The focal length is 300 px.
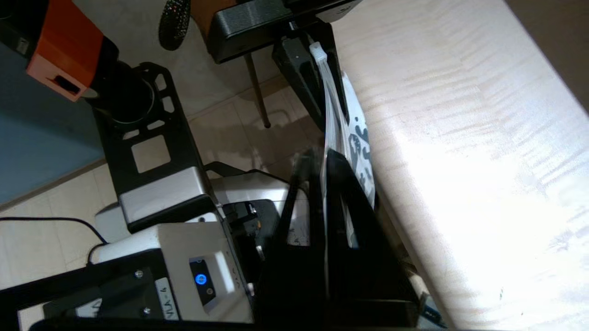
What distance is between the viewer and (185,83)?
1.186m

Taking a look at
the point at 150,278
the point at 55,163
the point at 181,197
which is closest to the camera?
the point at 150,278

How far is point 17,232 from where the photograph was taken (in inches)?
44.22

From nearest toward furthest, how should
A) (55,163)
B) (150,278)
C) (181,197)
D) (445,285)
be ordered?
(150,278) → (445,285) → (181,197) → (55,163)

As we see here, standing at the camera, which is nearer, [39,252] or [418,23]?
[418,23]

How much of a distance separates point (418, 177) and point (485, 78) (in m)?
0.132

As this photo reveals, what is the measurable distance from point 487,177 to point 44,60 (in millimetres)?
502

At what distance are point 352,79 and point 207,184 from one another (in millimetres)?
312

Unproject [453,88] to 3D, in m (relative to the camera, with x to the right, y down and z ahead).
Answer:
(0.170, -0.084, 0.317)

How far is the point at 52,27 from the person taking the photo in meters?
0.336

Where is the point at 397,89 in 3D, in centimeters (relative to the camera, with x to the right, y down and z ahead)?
(11.2, -8.4, 32.2)

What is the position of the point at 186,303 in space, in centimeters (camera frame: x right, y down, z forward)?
(-9.6, 12.3, 26.5)

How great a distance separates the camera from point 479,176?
0.296 m

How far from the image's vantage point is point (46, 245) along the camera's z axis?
1.097m

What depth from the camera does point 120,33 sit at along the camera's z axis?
4.160 feet

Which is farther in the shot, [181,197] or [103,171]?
[103,171]

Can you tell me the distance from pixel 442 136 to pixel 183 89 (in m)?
1.086

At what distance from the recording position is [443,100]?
315 mm

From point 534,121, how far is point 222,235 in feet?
1.436

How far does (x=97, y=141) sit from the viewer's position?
102.8cm

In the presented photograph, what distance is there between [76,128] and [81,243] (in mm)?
441

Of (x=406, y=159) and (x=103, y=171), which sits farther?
(x=103, y=171)

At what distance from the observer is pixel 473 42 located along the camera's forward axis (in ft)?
1.069
